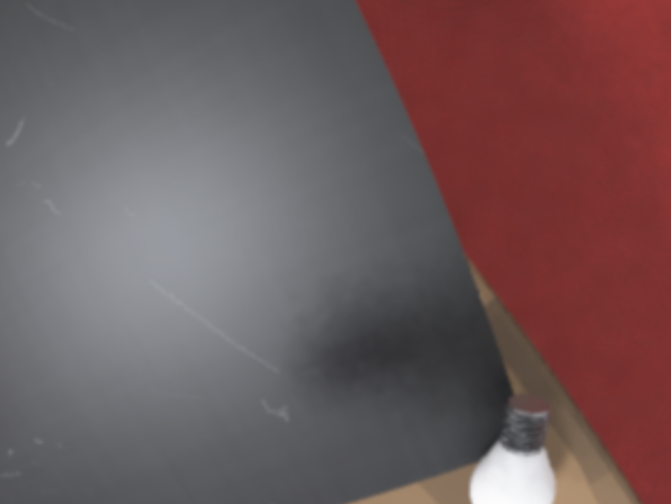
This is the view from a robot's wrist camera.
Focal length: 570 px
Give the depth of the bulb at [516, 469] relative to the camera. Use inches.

5.2

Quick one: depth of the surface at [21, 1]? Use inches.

5.3

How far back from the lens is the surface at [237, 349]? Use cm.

15.2

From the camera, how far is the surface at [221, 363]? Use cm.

15.3

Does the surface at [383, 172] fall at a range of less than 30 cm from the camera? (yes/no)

Yes

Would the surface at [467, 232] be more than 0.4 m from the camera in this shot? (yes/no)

Yes

